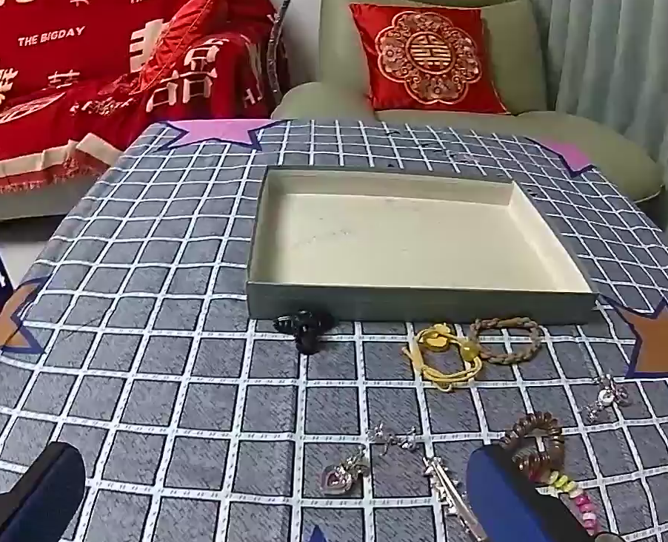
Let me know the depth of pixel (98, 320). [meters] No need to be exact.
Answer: The camera is 0.33 m from pixel (98, 320).
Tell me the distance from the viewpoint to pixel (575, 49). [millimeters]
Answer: The depth is 1269 mm.
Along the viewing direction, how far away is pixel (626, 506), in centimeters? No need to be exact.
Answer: Its depth is about 22 cm.
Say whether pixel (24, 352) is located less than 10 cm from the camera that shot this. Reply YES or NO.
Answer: NO
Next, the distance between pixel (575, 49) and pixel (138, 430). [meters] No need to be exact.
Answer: That's roughly 1.64 m.
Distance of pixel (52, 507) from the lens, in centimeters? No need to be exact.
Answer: The depth is 7 cm.
